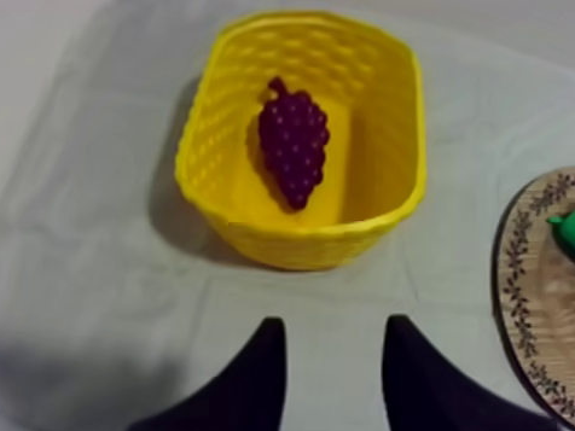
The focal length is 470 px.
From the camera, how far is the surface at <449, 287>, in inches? 16.5 in
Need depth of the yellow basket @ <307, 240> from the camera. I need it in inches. 13.0 in
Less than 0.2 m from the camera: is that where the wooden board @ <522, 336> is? nope
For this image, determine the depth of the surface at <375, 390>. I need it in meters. 0.376 m
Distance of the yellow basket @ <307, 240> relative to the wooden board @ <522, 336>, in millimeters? 231 mm
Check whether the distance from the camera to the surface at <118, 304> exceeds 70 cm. nope
